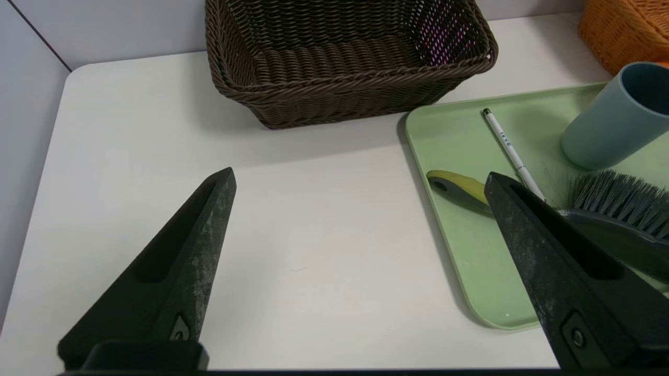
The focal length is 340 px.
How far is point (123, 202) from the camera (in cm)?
36.8
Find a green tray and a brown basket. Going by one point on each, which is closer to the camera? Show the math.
Green tray: at (451, 139), depth ≈ 41.4 cm
Brown basket: at (319, 60), depth ≈ 46.1 cm
Comparison: 41.4 < 46.1
Answer: green tray
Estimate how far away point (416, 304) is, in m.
0.32
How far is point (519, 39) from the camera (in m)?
0.51
